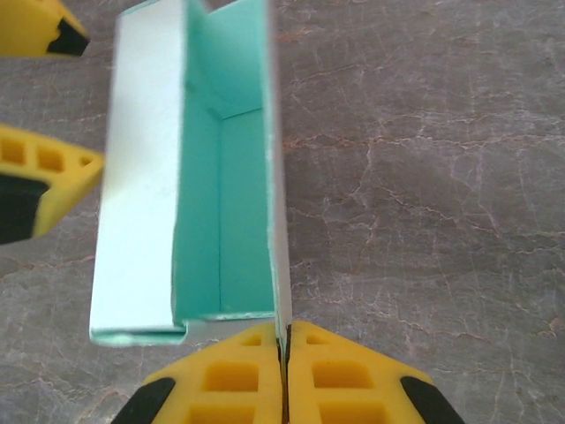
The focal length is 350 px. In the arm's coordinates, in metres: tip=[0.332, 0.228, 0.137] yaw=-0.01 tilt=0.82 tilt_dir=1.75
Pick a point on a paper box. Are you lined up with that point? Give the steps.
Paper box: pixel (191, 267)
Going straight down, the gripper lands at: (327, 335)
Gap right in the picture ≈ -0.045 m
Gap up in the picture ≈ 0.027 m
Picture right, in the arm's axes = (cos(yaw), sin(yaw)) = (cos(-0.01), sin(-0.01)) = (1.000, -0.010)
Picture up, in the arm's axes = (-sin(yaw), cos(yaw)) = (0.010, 1.000)
Move = gap right · picture right + gap up · picture up = -0.045 · (1.000, -0.010) + 0.027 · (0.010, 1.000) = (-0.045, 0.027) m
Goal = tip + move = (0.332, 0.228) + (-0.045, 0.027) = (0.287, 0.255) m
Length of the move = √((-0.045)² + 0.027²) = 0.052 m
Lined up (within 0.02 m)? 0.052 ≥ 0.02, so no
